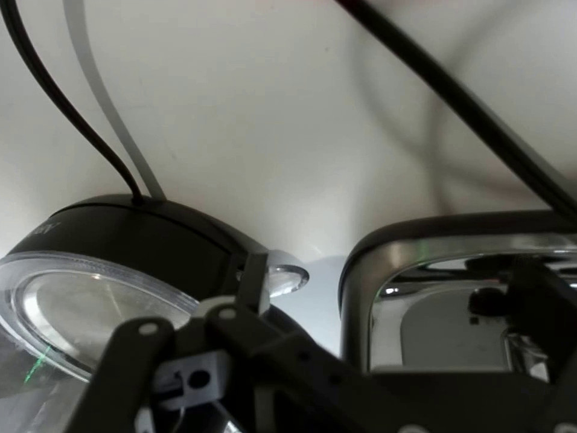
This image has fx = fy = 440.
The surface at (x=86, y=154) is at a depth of 24.4 cm.
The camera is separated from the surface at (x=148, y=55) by 19.4 cm.
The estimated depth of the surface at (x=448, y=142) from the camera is 18.6 cm.
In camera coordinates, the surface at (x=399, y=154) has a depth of 19.6 cm.
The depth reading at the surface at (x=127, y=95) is 21.1 cm.
